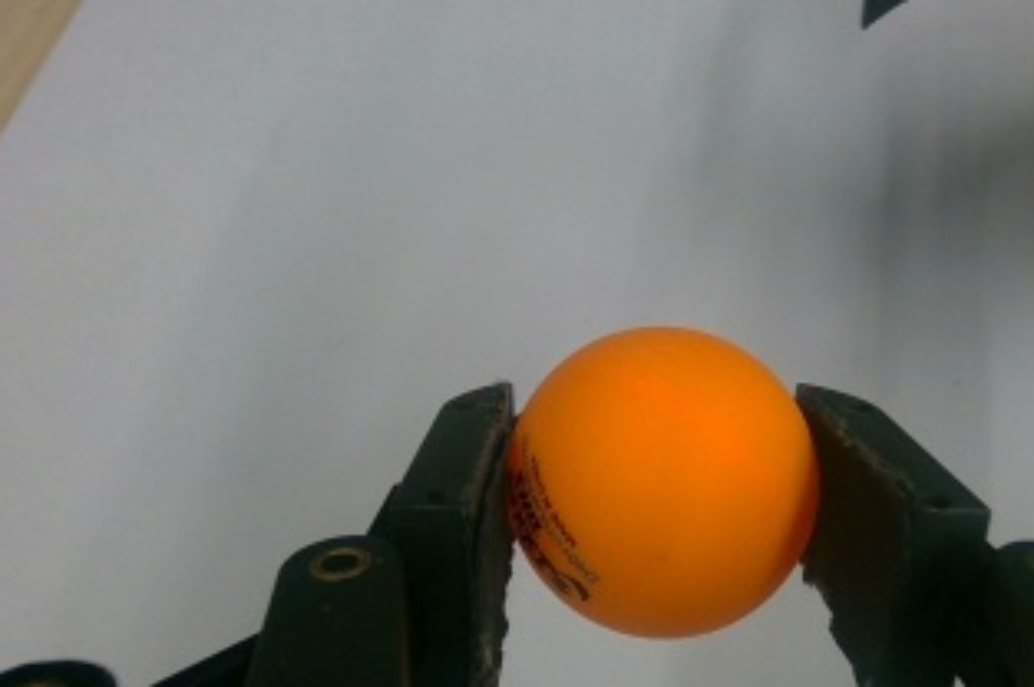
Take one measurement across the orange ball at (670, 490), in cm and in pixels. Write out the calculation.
Actual span: about 3.3 cm
Endpoints: (552, 372), (772, 591)
Apparent span = sqrt((772 - 552)^2 + (591 - 372)^2) = 310 px
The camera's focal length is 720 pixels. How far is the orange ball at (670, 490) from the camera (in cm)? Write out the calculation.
Distance from the camera = focal length * actual span / apparent span = 720 * 3.3 / 310 = 7.7 cm
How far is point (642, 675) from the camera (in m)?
0.22
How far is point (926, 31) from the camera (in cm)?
32.4
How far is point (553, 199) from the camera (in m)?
0.29
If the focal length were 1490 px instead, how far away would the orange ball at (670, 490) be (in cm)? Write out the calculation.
Distance from the camera = focal length * actual span / apparent span = 1490 * 3.3 / 310 = 15.9 cm
